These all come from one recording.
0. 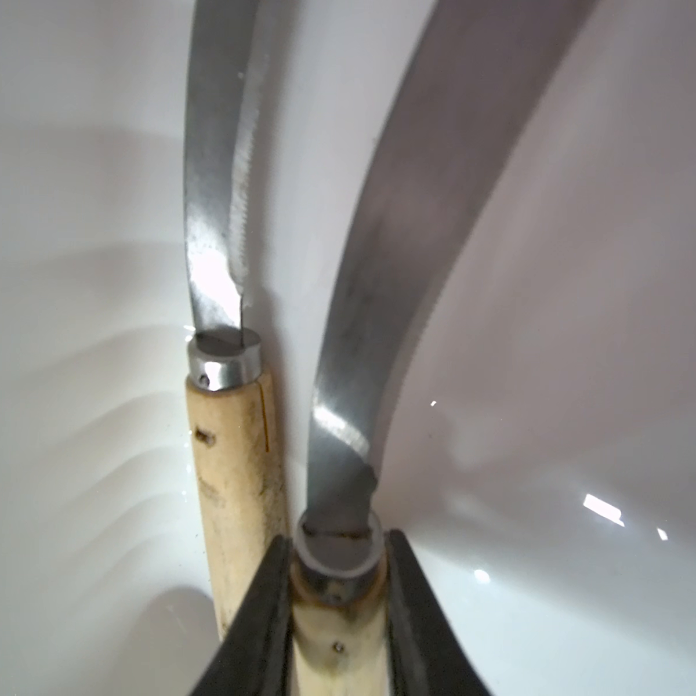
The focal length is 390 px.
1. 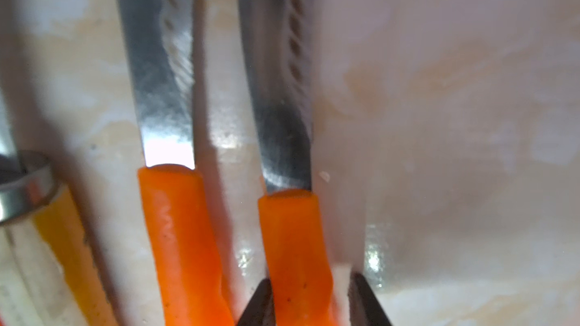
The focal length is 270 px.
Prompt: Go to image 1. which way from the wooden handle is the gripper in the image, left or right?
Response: Right.

